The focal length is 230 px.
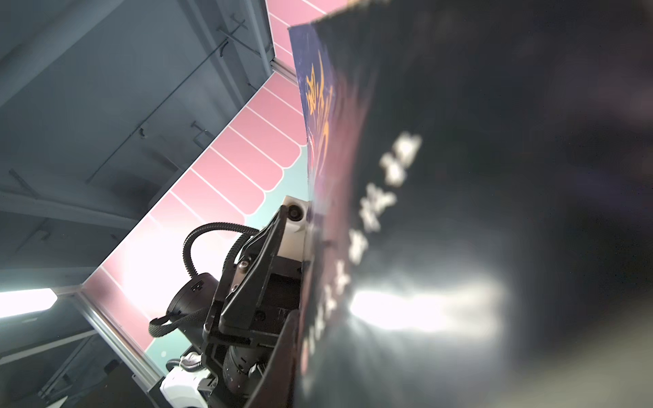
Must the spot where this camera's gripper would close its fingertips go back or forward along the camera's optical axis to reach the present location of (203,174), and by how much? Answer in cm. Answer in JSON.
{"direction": "forward", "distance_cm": 76.0}

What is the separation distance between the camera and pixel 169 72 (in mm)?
2601

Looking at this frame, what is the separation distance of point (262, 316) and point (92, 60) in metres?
2.929

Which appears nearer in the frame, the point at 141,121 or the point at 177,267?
the point at 177,267

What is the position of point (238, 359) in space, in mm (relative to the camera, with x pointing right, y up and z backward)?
(-74, -137, -204)

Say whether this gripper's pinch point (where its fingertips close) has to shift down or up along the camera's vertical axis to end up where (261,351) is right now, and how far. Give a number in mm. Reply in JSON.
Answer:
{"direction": "down", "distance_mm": 66}

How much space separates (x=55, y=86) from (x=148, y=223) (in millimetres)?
2113

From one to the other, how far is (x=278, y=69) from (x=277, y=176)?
16.86 inches

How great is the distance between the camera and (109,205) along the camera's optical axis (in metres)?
2.464

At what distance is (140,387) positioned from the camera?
0.751 metres

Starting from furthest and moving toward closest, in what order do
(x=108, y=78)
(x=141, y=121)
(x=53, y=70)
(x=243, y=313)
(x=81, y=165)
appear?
(x=141, y=121) → (x=81, y=165) → (x=108, y=78) → (x=53, y=70) → (x=243, y=313)

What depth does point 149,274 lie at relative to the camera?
765 millimetres

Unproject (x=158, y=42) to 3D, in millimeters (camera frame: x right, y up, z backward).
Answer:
(-1679, 1491, -2360)

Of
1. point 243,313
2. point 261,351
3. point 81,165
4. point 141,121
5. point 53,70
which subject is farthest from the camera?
point 141,121

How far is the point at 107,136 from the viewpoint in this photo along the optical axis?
2.376 metres

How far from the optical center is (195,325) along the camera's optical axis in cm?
22.7

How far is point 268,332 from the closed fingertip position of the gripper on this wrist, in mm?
84

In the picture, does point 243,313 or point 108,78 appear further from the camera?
point 108,78

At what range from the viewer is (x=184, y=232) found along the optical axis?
2.621 feet

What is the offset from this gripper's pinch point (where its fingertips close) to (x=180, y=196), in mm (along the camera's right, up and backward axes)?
(-513, 47, -741)

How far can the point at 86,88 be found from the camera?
2.048 meters

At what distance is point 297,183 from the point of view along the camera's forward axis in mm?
832

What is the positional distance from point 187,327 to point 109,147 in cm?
314.2

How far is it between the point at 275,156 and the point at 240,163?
5.26 inches

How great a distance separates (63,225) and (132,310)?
260.4 cm

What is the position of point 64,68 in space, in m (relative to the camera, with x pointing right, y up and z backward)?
(-2.104, 0.980, -1.864)

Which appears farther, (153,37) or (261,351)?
(153,37)
